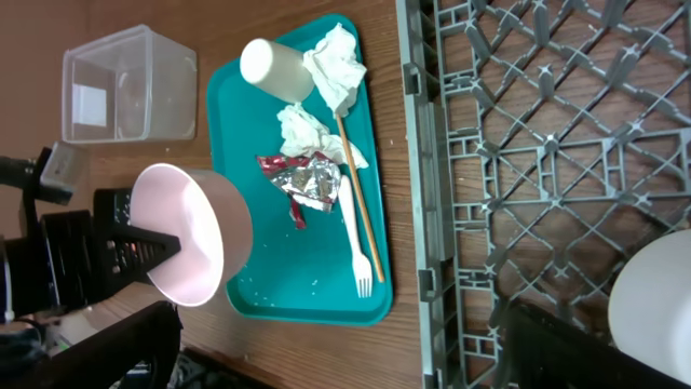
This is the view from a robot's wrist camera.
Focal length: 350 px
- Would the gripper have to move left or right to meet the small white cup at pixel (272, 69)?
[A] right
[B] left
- B
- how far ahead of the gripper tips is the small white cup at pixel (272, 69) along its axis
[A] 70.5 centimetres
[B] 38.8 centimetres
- B
